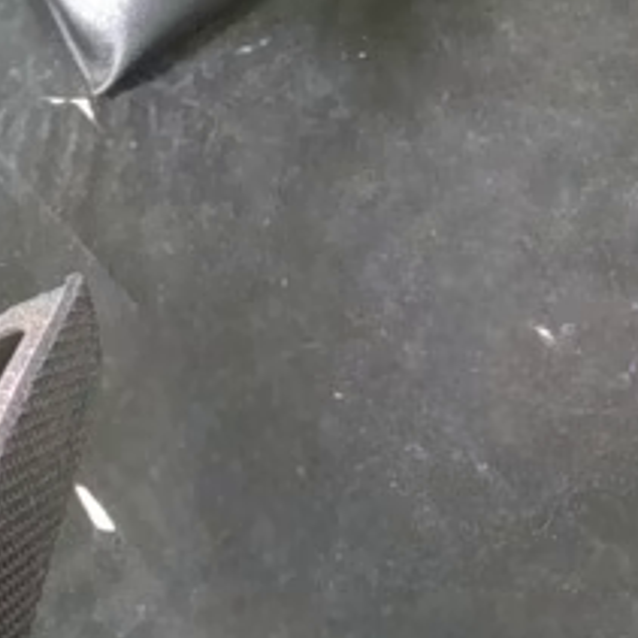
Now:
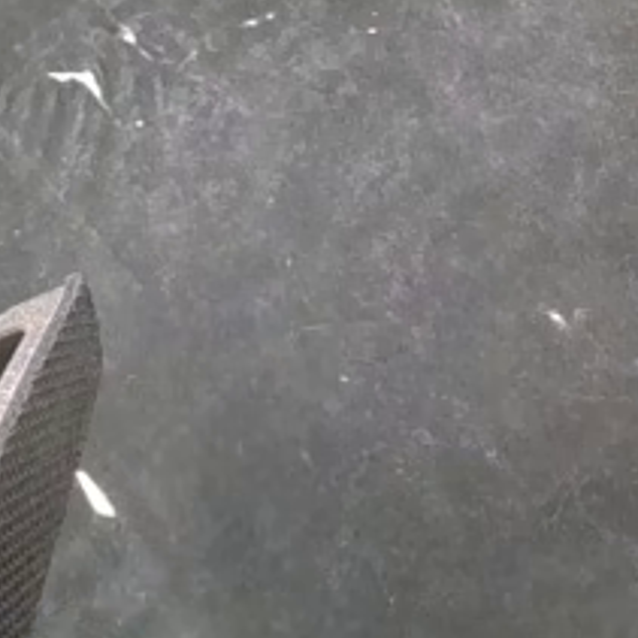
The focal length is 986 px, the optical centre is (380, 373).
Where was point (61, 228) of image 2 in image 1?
[59, 248]
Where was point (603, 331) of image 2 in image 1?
[590, 345]
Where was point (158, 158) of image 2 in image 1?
[153, 179]
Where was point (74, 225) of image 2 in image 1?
[70, 245]
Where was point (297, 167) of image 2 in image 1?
[292, 188]
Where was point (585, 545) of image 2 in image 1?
[574, 556]
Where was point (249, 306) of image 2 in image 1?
[245, 325]
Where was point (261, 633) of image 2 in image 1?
out of view
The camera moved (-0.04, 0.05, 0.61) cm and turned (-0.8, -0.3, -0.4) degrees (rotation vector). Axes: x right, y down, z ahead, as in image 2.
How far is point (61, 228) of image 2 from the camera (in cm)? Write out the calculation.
Same point in image 1: (59, 248)
Lens distortion: small
With the camera's turn undone = (59, 248) rotated by (0.8, 0.3, 0.4) degrees = (65, 232)
Parallax in x = 65 - 61 = 4 px, too small to triangulate
Estimated depth ≈ 30.1 cm
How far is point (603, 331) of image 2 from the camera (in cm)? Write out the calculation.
Same point in image 1: (590, 345)
Lens distortion: small
With the camera's turn undone = (590, 345) rotated by (0.8, 0.3, 0.4) degrees = (596, 333)
Parallax in x = 596 - 603 = -7 px, too small to triangulate
Estimated depth ≈ 24.2 cm
